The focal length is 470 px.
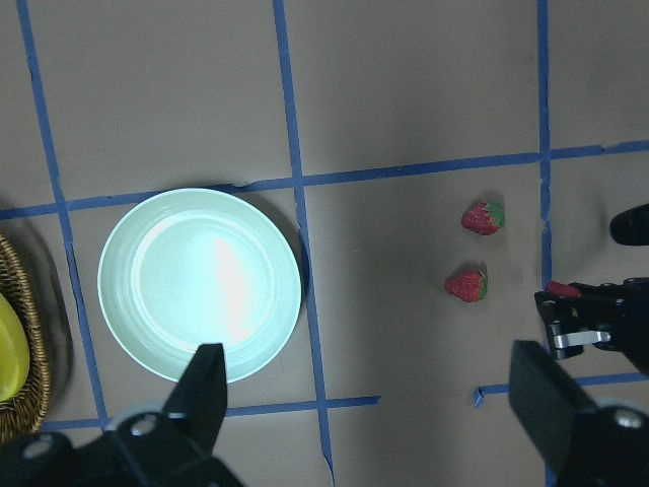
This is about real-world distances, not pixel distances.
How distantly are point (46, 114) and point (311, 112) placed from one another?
255 mm

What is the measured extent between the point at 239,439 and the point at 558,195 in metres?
0.417

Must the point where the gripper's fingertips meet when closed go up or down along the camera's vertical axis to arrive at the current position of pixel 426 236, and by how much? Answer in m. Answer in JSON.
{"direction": "up", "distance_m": 0.043}

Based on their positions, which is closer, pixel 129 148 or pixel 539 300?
pixel 539 300

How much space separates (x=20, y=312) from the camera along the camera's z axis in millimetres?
472

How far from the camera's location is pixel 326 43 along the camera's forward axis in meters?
0.437

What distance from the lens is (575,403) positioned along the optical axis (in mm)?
108

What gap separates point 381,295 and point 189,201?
0.211m

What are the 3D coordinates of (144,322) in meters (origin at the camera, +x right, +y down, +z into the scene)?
(-0.191, 0.082, 0.481)

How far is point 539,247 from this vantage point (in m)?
0.470

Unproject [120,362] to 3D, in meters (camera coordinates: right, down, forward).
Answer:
(-0.225, 0.129, 0.502)

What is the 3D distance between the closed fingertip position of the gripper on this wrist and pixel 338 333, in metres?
0.336

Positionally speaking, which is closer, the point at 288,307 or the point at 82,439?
the point at 288,307

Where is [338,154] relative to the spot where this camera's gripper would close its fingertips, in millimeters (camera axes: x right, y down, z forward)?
(-6, -122, 297)

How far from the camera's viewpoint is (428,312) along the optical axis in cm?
48.5

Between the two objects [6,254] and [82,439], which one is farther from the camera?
[82,439]

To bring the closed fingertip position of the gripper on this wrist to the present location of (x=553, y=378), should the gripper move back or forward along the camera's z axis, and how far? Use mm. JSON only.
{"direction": "back", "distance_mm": 41}

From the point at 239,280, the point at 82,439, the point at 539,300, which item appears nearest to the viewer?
the point at 539,300

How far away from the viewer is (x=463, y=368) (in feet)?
1.629

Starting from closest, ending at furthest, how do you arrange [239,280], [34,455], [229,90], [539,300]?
1. [34,455]
2. [539,300]
3. [229,90]
4. [239,280]

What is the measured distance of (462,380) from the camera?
49.9 cm

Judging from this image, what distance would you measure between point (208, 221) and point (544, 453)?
1.279ft

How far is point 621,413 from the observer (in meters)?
0.100

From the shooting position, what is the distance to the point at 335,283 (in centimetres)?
48.0

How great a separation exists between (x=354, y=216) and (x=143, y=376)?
28.1 centimetres

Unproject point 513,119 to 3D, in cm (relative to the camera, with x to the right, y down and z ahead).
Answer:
(17.0, -11.5, 44.7)

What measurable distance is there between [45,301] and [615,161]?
58.6 centimetres
